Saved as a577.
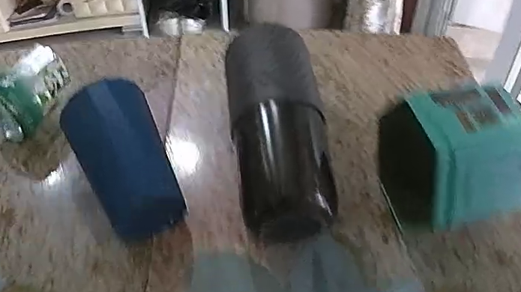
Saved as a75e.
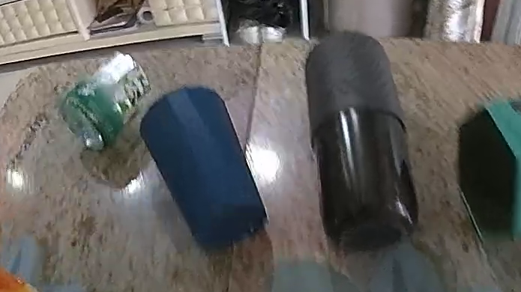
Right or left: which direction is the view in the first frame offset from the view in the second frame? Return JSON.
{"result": "right"}
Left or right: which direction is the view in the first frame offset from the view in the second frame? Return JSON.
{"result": "right"}
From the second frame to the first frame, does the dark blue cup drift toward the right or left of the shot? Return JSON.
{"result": "left"}
